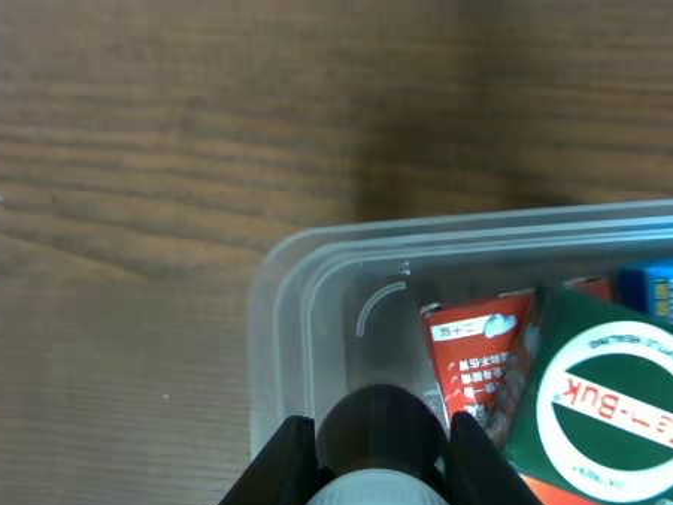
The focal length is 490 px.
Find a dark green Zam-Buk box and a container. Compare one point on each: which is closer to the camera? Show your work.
Dark green Zam-Buk box: at (628, 380), depth ~ 14.8 cm
Container: at (348, 278), depth ~ 21.6 cm
Compare the depths: 14.8 < 21.6
Closer: dark green Zam-Buk box
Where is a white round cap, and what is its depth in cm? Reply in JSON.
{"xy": [373, 502], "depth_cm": 6.7}
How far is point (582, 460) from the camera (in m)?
0.148
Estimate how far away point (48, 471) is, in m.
0.224
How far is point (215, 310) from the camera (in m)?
0.222
